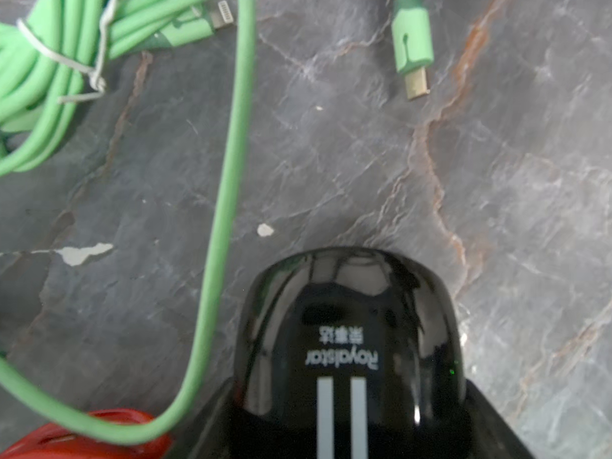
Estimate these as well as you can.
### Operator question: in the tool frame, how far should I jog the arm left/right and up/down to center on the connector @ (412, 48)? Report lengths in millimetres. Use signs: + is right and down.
(17, -81)

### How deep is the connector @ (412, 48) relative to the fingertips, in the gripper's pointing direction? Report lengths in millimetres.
37

